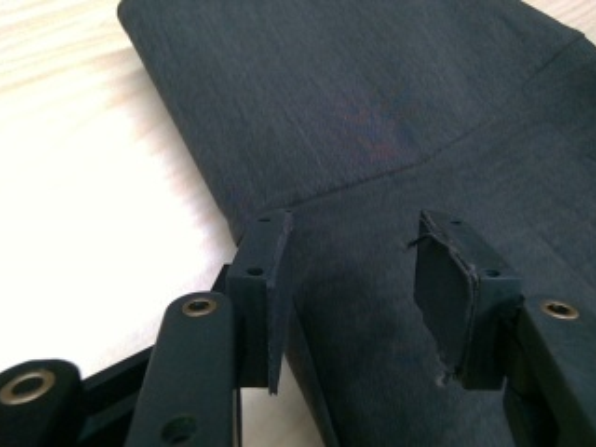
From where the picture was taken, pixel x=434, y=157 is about 18 centimetres away.
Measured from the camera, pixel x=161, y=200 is 16 centimetres away.
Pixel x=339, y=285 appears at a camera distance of 14 centimetres.
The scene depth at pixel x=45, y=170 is 17 centimetres.
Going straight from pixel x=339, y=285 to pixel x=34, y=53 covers 18 centimetres.
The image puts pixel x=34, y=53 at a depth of 20 centimetres.
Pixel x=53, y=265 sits 15 centimetres from the camera.
